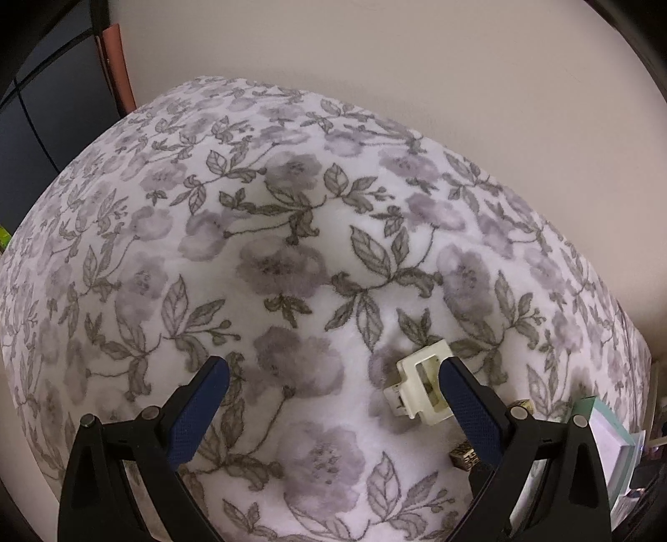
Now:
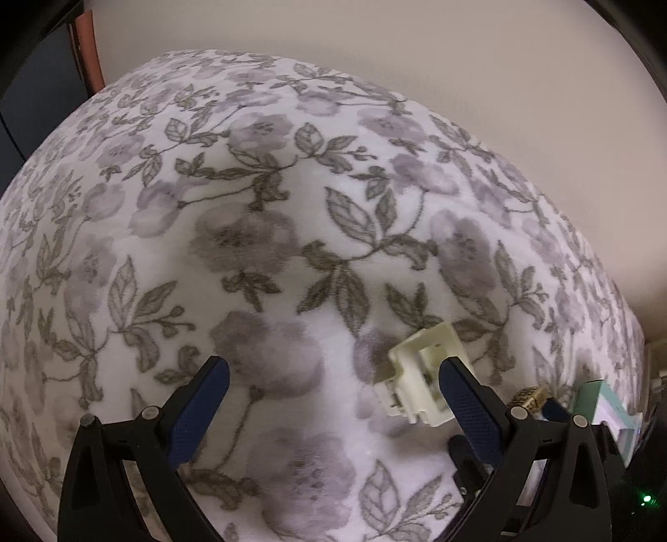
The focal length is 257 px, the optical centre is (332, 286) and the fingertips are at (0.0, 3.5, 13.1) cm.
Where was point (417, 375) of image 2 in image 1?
[418, 382]
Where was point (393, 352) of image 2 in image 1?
[400, 363]
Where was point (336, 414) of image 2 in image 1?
[351, 412]
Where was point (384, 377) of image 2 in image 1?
[392, 383]
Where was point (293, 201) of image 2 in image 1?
[322, 237]
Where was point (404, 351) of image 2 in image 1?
[409, 363]
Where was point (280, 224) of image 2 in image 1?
[312, 257]
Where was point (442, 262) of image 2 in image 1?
[446, 291]
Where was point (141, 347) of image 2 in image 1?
[191, 352]
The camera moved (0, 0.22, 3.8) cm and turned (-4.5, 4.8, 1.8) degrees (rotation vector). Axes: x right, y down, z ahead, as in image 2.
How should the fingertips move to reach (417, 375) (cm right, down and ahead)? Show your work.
In image 1: (418, 382)
Lens distortion: too large to triangulate
Depth by eye ≈ 12.0 cm
Right of the camera ≈ 4.3 cm
Down from the camera ≈ 4.5 cm
Offset = (right, down, depth) - fingertips = (4.3, 4.5, 12.0) - (0.0, 3.5, 13.1) = (4.3, 1.0, -1.1) cm
Is that point where the fingertips would close? maybe
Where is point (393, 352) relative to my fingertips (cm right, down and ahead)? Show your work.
In image 1: (400, 363)
Lens distortion: too large to triangulate
Depth by eye ≈ 13.2 cm
Right of the camera ≈ 3.3 cm
Down from the camera ≈ 3.5 cm
Offset = (right, down, depth) - fingertips = (3.3, 3.5, 13.2) - (0.0, 3.5, 13.1) = (3.3, 0.0, 0.1) cm
Is that point where the fingertips would close? maybe
